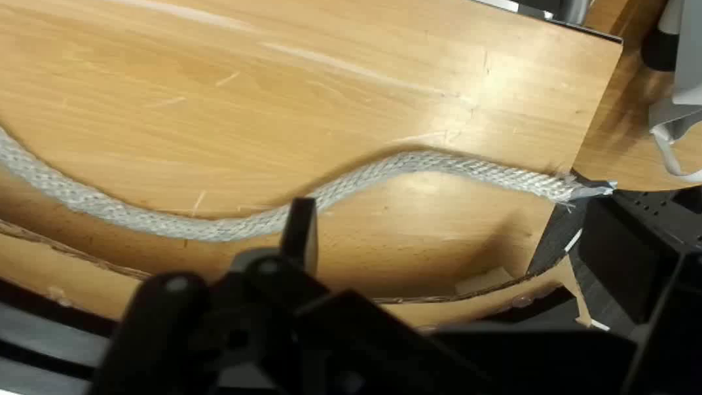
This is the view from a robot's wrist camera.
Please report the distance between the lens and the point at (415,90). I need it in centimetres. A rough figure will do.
Approximately 38 centimetres.

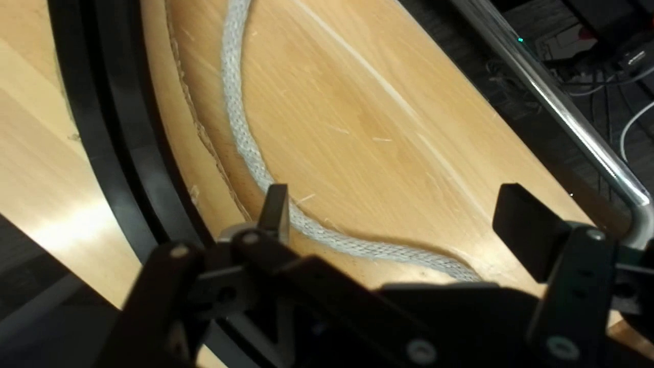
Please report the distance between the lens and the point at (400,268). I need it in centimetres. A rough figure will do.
Approximately 40 centimetres.

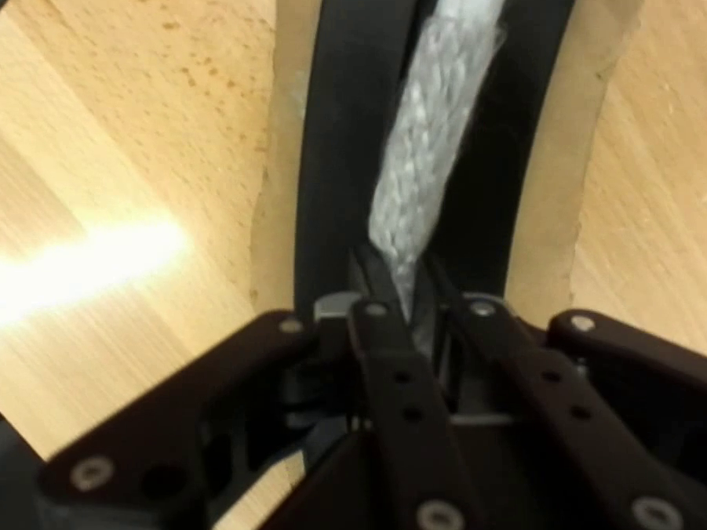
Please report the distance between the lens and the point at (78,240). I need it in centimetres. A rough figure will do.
Approximately 27 centimetres.

